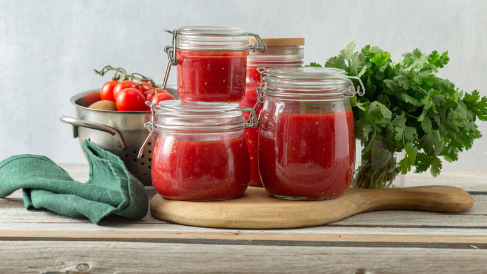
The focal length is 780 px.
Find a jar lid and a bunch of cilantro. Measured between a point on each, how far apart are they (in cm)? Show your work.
Jar lid: at (198, 116), depth ≈ 87.1 cm
Bunch of cilantro: at (408, 112), depth ≈ 91.7 cm
Offset across the image ≈ 24.4 cm
Depth offset = 91.7 − 87.1 = 4.6 cm
Straight-line distance = √(offset across the image² + depth offset²) = √(24.4² + 4.6²) = 24.8 cm
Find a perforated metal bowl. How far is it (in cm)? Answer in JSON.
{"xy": [115, 131], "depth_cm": 100.2}
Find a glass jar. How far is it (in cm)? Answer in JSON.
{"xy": [253, 82], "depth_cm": 96.0}
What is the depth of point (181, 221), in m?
0.863
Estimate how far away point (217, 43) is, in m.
0.886
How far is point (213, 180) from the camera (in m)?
0.871
